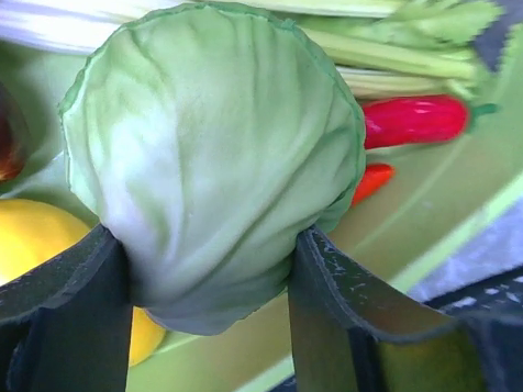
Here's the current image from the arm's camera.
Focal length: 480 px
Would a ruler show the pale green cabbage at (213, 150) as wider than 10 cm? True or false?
False.
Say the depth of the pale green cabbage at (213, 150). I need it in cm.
11.1 cm.
